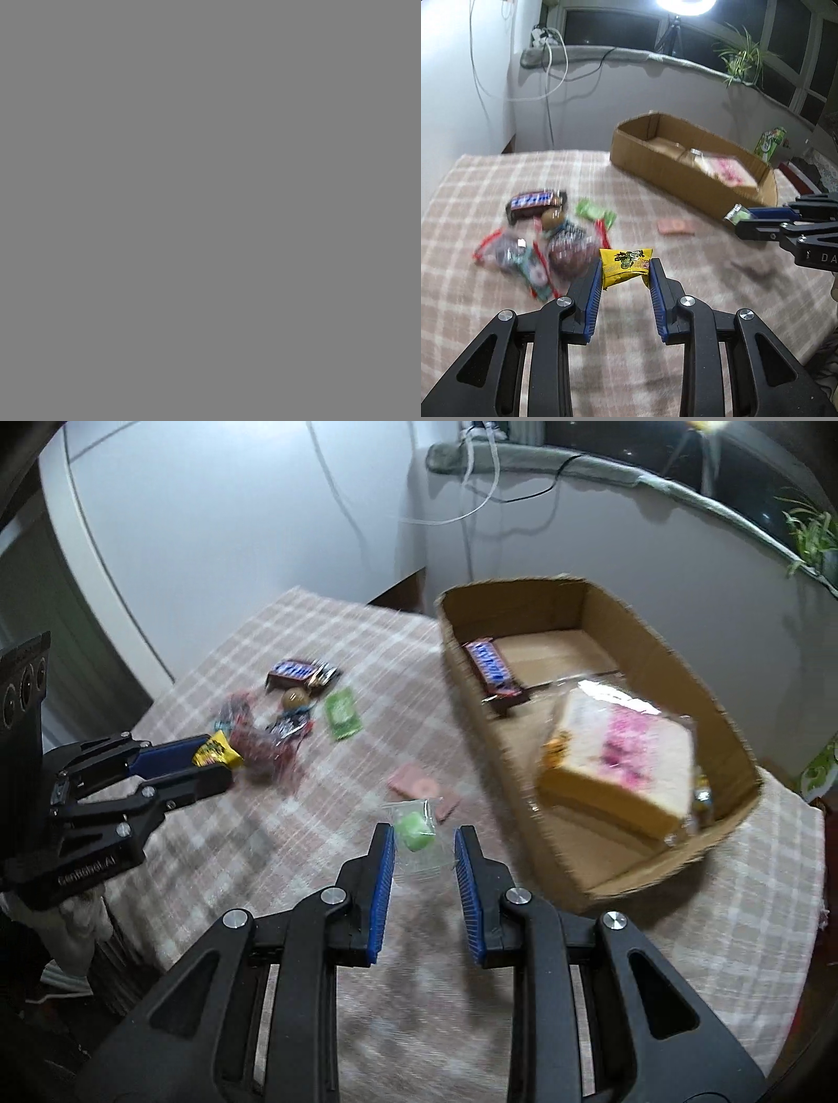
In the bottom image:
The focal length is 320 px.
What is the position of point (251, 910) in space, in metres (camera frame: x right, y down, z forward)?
(-0.111, 0.105, 0.174)

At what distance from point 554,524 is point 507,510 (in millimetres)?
98

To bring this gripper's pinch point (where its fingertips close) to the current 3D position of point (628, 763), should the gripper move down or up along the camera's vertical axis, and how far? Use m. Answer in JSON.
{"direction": "up", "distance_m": 0.030}

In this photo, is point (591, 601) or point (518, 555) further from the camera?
point (518, 555)

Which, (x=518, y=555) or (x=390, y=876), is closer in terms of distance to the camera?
(x=390, y=876)

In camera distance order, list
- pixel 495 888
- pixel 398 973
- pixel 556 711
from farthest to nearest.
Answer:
pixel 556 711 > pixel 398 973 > pixel 495 888

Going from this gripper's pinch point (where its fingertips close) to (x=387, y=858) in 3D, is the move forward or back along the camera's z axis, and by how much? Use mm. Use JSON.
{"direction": "back", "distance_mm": 25}

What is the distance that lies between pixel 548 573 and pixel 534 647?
0.403 meters

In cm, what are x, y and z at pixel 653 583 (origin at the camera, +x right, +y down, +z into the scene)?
(42.4, -30.8, 41.3)

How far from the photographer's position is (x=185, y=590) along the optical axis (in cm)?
30.9

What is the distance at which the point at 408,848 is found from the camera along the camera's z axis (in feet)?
0.400

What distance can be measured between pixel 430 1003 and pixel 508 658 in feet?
0.883

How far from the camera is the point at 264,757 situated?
0.707 feet

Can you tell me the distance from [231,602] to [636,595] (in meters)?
0.692

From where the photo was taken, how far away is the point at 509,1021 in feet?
0.410

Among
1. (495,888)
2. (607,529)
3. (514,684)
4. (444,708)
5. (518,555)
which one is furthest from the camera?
(518,555)

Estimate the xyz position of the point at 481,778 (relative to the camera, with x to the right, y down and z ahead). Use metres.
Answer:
(0.041, 0.018, 0.218)

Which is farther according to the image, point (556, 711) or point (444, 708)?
point (444, 708)

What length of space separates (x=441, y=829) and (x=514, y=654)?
17.4 cm

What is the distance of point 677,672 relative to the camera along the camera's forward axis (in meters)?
0.188

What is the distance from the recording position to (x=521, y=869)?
0.588ft

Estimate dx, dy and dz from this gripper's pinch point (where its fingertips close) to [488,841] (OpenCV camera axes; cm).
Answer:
(4.1, 1.8, 6.3)

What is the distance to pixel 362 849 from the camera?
197 millimetres

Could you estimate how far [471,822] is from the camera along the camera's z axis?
0.657ft

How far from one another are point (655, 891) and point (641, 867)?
0.025 meters

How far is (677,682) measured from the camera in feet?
0.622

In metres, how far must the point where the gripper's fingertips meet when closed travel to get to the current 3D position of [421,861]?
0.009
